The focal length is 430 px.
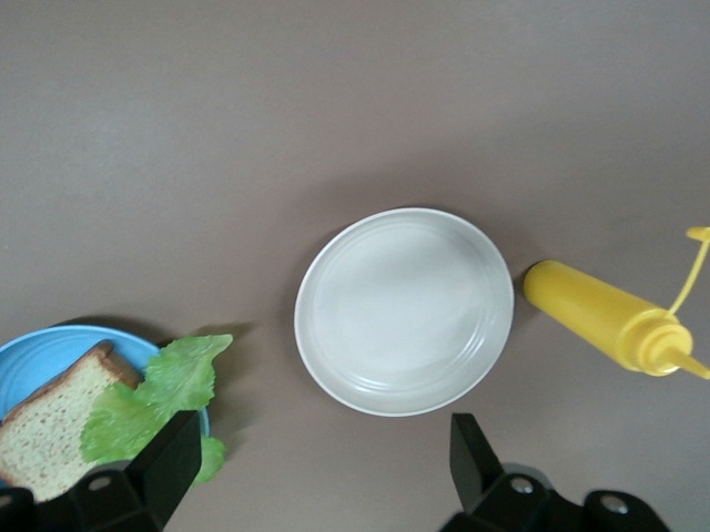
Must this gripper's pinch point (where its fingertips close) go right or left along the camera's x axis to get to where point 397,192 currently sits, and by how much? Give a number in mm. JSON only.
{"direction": "right", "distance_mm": 46}

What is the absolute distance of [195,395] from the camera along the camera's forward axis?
360mm

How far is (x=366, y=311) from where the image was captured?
39.5 cm

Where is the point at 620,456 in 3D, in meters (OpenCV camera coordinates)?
(0.304, 0.218, 0.491)

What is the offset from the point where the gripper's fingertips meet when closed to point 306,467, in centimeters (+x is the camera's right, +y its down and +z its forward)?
(-4.1, 14.4, 27.3)

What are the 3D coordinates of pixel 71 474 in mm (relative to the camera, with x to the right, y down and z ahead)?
(-255, 185, 380)

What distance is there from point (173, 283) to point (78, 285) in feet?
0.255

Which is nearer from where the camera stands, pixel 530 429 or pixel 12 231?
pixel 12 231

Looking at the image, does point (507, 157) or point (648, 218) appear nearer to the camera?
point (507, 157)

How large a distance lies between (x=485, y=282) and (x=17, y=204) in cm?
39.7

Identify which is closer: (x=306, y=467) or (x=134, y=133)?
(x=134, y=133)

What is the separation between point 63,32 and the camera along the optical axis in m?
0.311

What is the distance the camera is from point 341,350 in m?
0.398

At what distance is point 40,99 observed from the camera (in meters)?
0.320

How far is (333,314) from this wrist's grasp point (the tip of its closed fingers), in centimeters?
22.6

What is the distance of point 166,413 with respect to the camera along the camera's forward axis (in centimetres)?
36.3

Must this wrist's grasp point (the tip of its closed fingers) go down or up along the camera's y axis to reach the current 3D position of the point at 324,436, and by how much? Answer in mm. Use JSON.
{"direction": "down", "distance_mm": 110}

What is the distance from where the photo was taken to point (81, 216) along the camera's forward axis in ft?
1.134

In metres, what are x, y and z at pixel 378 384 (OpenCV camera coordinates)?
(0.020, 0.112, 0.412)

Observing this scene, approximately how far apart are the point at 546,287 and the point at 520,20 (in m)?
0.226

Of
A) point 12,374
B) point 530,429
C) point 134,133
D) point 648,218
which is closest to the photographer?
point 134,133

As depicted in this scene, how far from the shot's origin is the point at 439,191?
0.380 meters

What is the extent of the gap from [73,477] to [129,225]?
234 millimetres

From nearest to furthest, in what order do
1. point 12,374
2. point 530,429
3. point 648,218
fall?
point 12,374
point 648,218
point 530,429

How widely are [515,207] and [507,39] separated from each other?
0.466ft

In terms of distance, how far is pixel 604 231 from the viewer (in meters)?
0.411

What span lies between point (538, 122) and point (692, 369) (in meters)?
0.226
